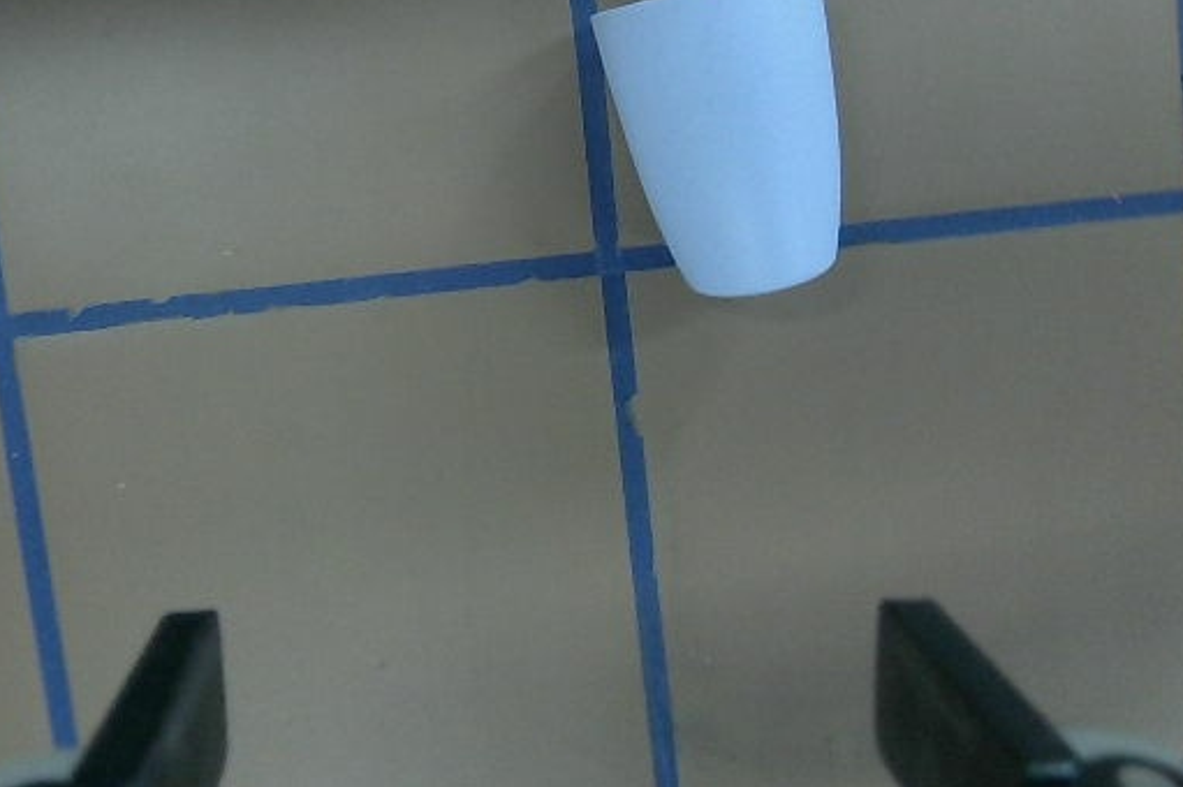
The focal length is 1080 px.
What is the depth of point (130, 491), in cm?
41.7
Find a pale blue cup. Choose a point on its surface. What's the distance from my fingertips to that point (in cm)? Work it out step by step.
Where the fingertips would meet: at (543, 630), depth ≈ 16.0 cm
Pale blue cup: at (718, 68), depth ≈ 34.4 cm
Forward = object depth − fingertip depth = 34.4 − 16.0 = 18.4 cm
Right of the fingertips ≈ 7.0 cm
Down from the fingertips ≈ -11.4 cm
Straight-line distance = √(forward² + right² + down²) = √(18.4² + 7.0² + (-11.4)²) = 22.7 cm
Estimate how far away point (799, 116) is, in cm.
34.7
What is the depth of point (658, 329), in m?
0.421
